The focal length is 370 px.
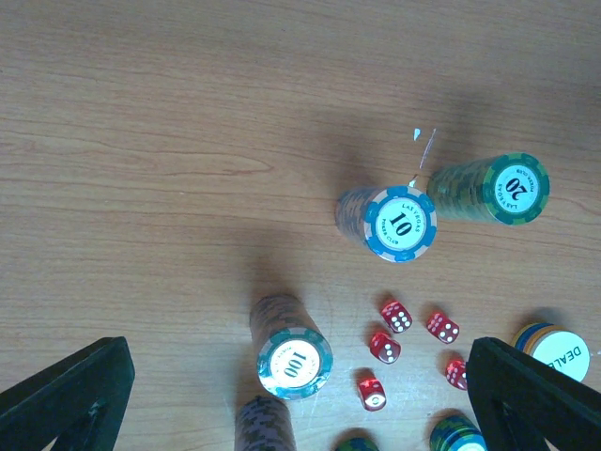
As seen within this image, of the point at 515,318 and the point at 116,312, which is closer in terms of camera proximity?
the point at 116,312

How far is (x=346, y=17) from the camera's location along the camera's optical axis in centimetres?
24.2

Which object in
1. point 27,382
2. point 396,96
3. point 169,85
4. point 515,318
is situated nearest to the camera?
point 27,382

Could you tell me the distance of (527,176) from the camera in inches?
7.75

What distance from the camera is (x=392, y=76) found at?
250mm

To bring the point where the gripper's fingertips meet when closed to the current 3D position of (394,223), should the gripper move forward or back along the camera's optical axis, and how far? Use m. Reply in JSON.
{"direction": "forward", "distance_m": 0.094}

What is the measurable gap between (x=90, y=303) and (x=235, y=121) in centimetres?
15.1

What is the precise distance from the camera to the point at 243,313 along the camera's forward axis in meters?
0.252

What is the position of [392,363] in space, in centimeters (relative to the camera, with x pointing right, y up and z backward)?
(7.1, -10.0, -27.0)

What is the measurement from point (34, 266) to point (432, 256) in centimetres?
26.7

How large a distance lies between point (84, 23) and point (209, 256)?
6.37 inches

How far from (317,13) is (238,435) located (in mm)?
279

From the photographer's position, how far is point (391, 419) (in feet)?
0.901

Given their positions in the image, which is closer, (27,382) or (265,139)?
(27,382)

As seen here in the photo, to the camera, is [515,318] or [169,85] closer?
[169,85]

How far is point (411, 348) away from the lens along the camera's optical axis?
0.890 ft

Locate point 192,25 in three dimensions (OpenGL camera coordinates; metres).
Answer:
(-0.066, 0.127, -0.229)

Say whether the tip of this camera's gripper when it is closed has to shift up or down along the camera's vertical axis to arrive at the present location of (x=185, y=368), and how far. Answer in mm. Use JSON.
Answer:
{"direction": "down", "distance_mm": 62}

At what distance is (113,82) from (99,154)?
46 millimetres

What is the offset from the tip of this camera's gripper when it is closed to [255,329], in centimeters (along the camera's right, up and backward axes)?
(-2.5, -2.6, -12.2)

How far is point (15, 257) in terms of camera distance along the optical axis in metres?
0.228

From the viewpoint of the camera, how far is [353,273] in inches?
10.22

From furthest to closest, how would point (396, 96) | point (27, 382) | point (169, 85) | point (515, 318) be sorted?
point (515, 318)
point (396, 96)
point (169, 85)
point (27, 382)

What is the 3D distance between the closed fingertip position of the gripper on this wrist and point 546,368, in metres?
0.054

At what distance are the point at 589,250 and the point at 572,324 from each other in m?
0.060

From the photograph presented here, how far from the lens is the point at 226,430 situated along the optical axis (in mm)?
258

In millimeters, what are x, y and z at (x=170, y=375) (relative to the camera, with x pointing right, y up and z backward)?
(-86, -101, -248)
